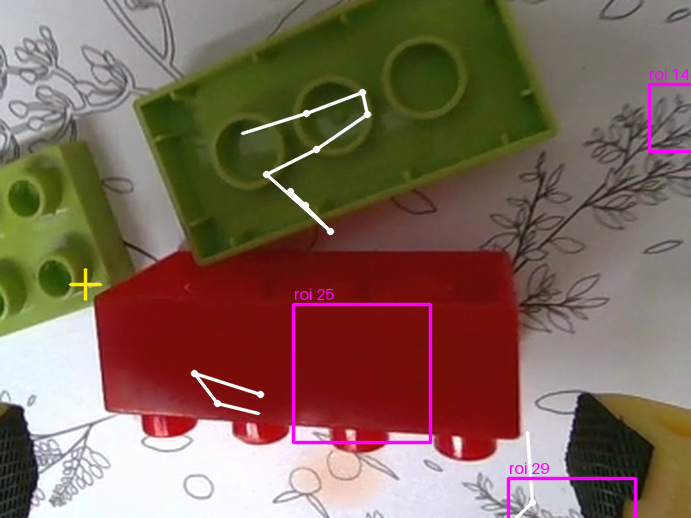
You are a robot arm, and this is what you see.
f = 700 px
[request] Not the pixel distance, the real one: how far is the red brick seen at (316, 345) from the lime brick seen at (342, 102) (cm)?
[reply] 4.0
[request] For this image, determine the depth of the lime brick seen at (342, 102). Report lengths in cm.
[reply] 11.7
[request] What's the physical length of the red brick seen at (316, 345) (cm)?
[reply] 6.3
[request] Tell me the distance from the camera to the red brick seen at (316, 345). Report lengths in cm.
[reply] 10.0
